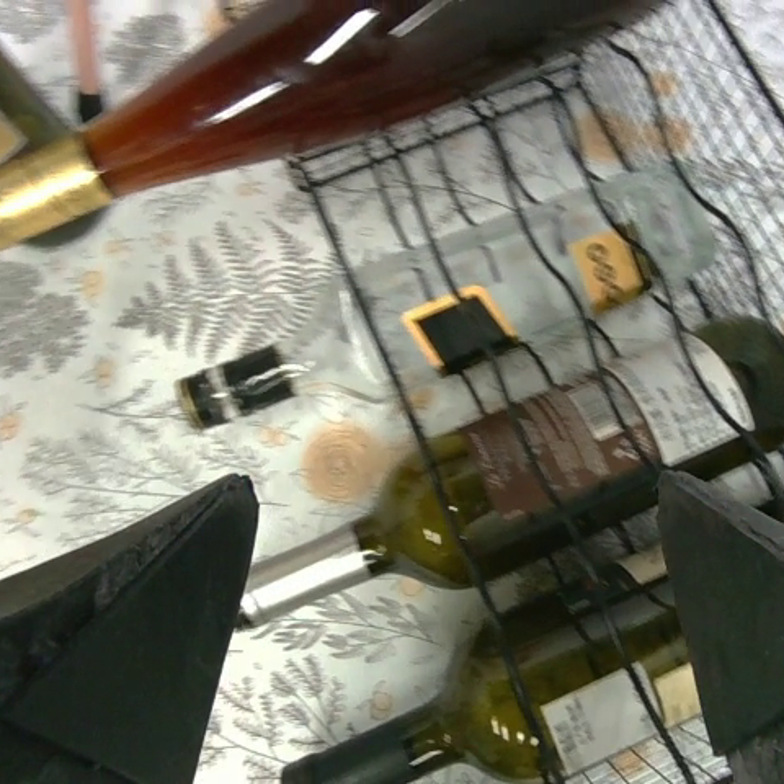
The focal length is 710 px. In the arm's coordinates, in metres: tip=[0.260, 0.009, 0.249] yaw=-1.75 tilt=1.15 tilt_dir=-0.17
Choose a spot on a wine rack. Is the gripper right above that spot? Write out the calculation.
Wine rack: pixel (583, 121)
Going straight down, the gripper lands at: (467, 548)
Error right in the image ≈ 0.076 m
Error up in the image ≈ 0.274 m
Image right, in the arm's axes = (cos(yaw), sin(yaw)) = (cos(-1.75), sin(-1.75)) = (-0.178, -0.984)
Image up, in the arm's axes = (-sin(yaw), cos(yaw)) = (0.984, -0.178)
Move = error right × image right + error up × image up = 0.076 × (-0.178, -0.984) + 0.274 × (0.984, -0.178) = (0.256, -0.124) m
Goal = tip + move = (0.260, 0.009) + (0.256, -0.124) = (0.516, -0.115) m
Length of the move = √(0.256² + (-0.124)²) = 0.284 m
Lined up (within 0.02 m)? 0.284 ≥ 0.02, so no
